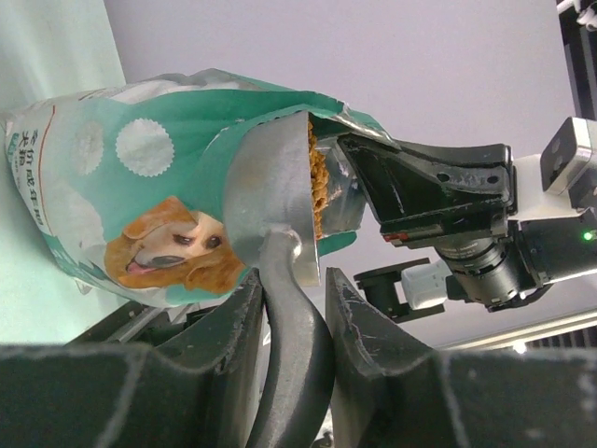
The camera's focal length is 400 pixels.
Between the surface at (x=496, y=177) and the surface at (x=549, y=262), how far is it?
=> It's about 0.104 meters.
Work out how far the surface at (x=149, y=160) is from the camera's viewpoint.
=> It's roughly 0.301 meters from the lens.
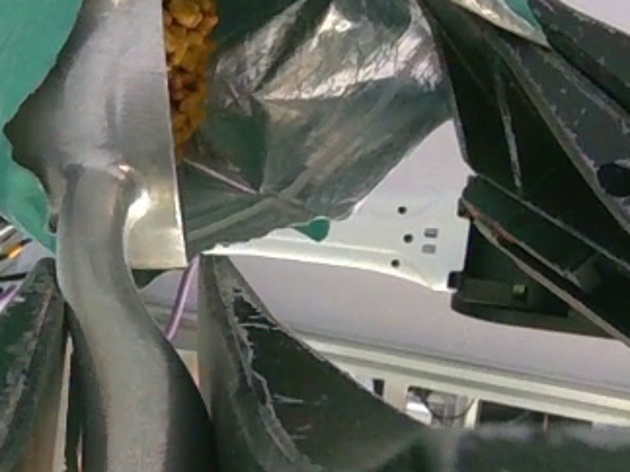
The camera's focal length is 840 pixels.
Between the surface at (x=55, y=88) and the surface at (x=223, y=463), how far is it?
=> It's about 0.074 meters.
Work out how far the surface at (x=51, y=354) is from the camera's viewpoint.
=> It's roughly 0.098 meters from the lens.
